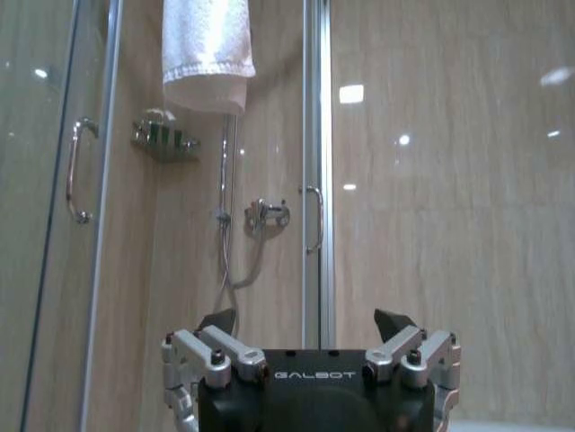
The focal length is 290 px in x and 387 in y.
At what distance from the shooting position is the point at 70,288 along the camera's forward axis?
1.798ft

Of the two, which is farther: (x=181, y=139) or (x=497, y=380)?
(x=181, y=139)

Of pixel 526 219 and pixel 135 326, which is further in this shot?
pixel 135 326

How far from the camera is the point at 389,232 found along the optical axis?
1.216m

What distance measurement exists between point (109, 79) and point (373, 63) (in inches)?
43.09

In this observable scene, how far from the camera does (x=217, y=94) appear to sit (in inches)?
21.55

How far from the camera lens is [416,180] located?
48.06 inches

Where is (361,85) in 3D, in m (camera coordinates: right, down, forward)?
(0.316, -0.458, 1.331)

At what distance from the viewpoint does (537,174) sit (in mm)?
1128

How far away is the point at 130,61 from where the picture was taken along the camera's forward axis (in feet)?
4.215

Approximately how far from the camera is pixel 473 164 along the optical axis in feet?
3.876

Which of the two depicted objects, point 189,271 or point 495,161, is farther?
point 189,271

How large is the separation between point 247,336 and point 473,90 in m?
1.225

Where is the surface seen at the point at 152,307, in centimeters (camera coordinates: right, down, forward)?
(-66.9, 31.4, 139.5)

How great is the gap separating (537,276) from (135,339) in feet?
5.460

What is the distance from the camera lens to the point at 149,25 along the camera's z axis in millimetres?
1404

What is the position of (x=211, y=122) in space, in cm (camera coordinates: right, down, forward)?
(-40.5, -36.6, 147.6)

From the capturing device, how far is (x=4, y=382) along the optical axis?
529 millimetres

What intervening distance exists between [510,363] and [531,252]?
1.041 ft

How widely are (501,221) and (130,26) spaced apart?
166.1 centimetres

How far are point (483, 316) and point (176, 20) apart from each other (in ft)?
4.002
